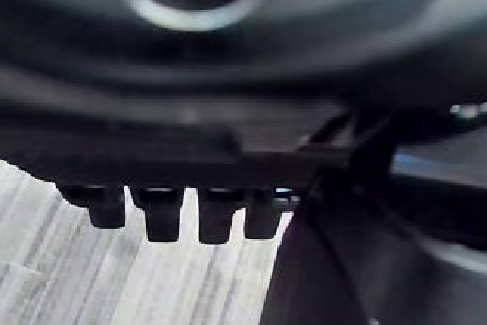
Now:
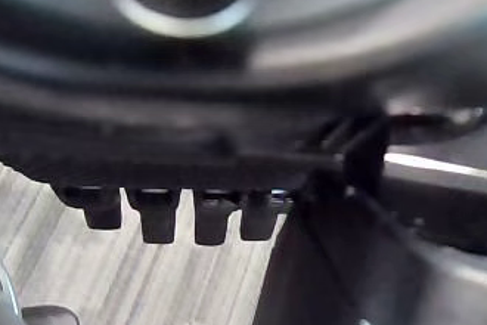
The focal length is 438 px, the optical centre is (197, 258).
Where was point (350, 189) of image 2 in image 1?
on the gripper
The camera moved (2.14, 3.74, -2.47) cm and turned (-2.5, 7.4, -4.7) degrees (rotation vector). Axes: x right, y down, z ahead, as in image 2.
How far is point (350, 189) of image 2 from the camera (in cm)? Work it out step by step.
Same point in image 1: it moves with the camera, so can't triangulate
Depth by eye ≈ 5.8 cm
